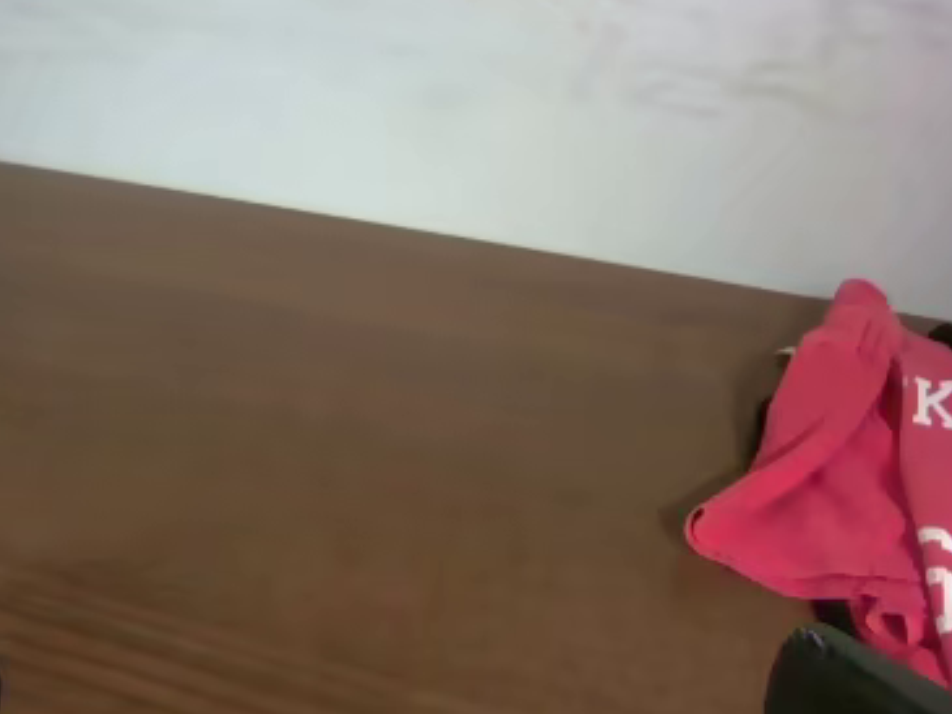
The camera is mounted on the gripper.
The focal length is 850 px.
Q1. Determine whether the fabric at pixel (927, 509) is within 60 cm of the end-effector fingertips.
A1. yep

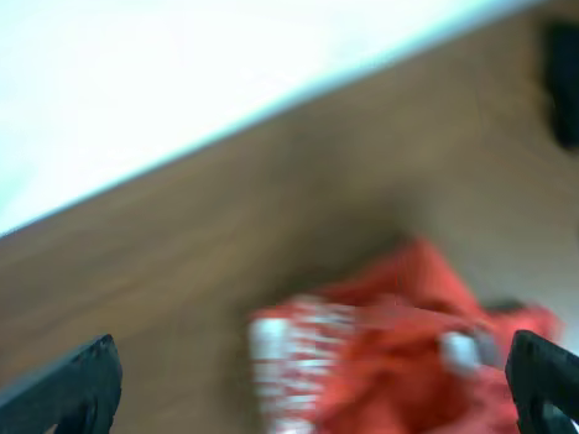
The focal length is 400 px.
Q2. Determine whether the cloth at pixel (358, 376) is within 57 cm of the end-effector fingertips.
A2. yep

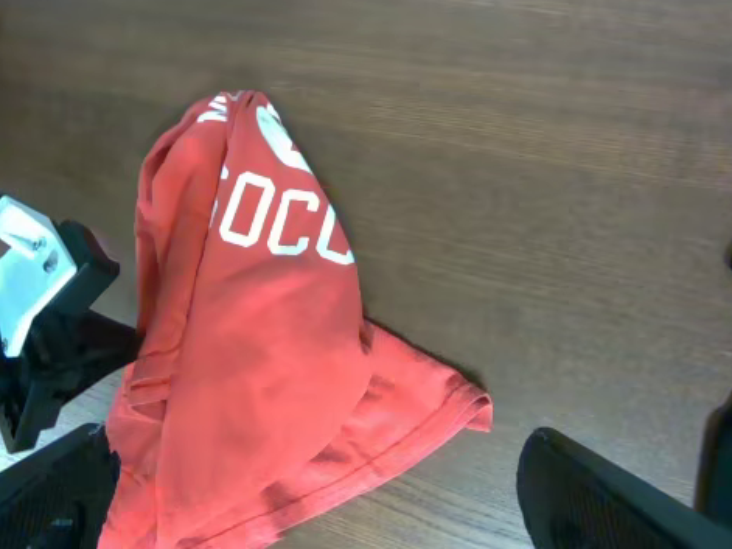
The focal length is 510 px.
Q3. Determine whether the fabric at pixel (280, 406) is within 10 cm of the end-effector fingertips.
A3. nope

